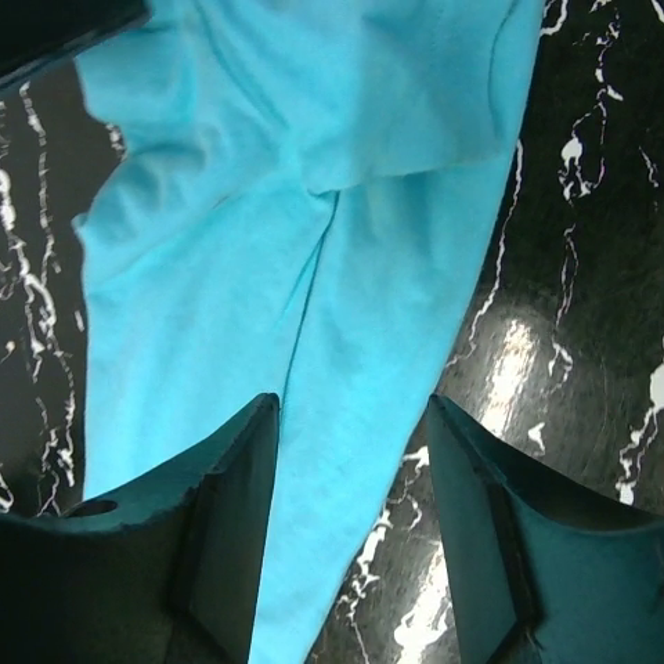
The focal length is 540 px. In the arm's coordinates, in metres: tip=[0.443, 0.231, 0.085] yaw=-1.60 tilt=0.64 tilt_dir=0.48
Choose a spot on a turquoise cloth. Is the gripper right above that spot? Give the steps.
Turquoise cloth: pixel (285, 241)
Where the gripper would land: (413, 333)
Gap right in the picture ≈ -0.050 m
Gap up in the picture ≈ 0.035 m
Picture right, in the arm's axes = (cos(yaw), sin(yaw)) = (cos(-1.60), sin(-1.60)) = (-0.029, -1.000)
Picture up, in the arm's axes = (-sin(yaw), cos(yaw)) = (1.000, -0.029)
Move = gap right × picture right + gap up × picture up = -0.050 × (-0.029, -1.000) + 0.035 × (1.000, -0.029) = (0.036, 0.049) m
Target = tip + move = (0.443, 0.231) + (0.036, 0.049) = (0.479, 0.280) m
Length of the move = √(0.036² + 0.049²) = 0.061 m
Lined up (within 0.02 m)? 0.061 ≥ 0.02, so no
